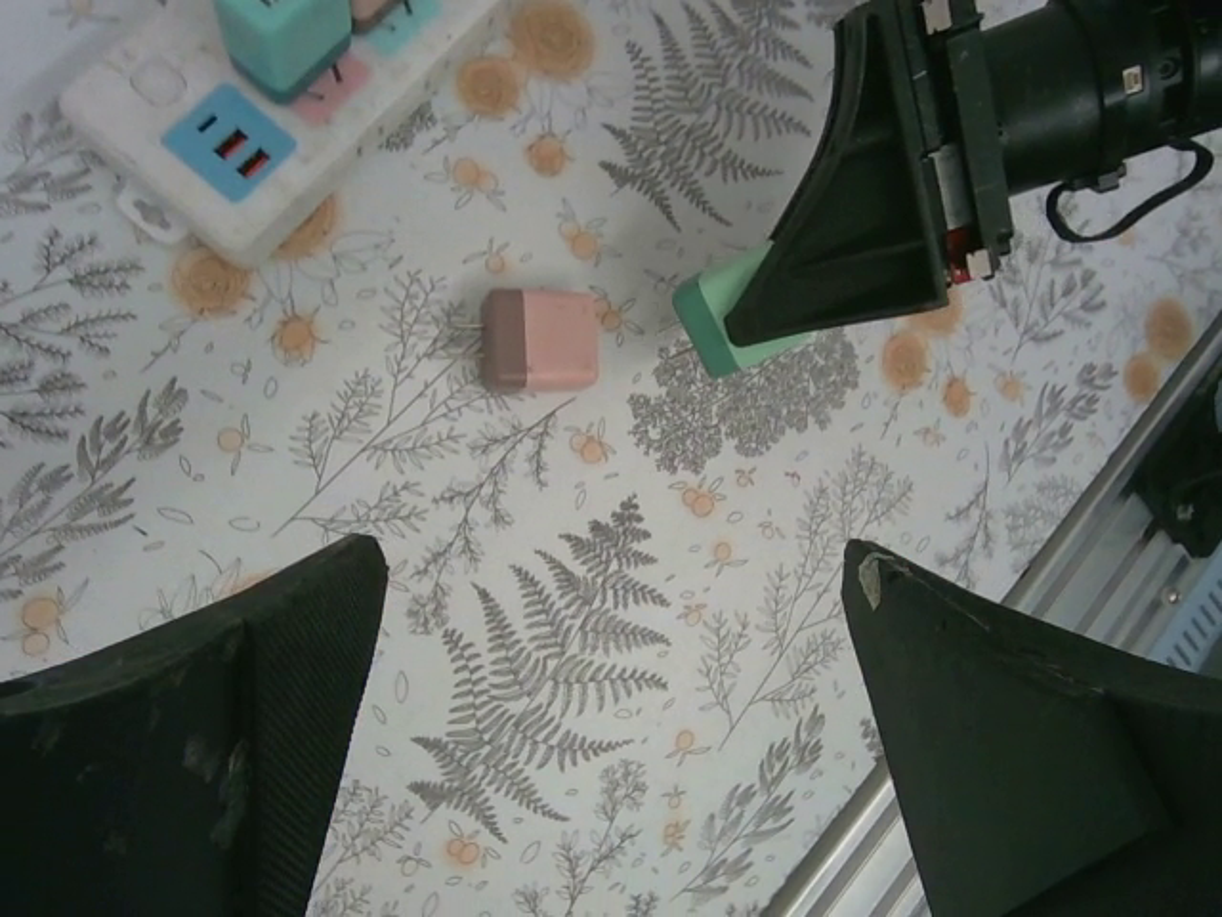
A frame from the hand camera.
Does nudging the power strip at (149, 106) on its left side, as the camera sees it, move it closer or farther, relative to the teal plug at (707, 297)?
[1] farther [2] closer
[2]
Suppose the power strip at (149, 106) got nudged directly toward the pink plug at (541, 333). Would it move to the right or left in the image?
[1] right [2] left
[1]
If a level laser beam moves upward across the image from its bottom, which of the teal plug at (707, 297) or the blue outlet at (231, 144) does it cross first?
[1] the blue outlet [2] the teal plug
[2]
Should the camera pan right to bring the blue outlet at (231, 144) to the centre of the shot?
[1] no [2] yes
[1]
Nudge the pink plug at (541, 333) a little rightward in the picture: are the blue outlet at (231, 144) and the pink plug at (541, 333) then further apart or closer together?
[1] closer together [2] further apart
[2]
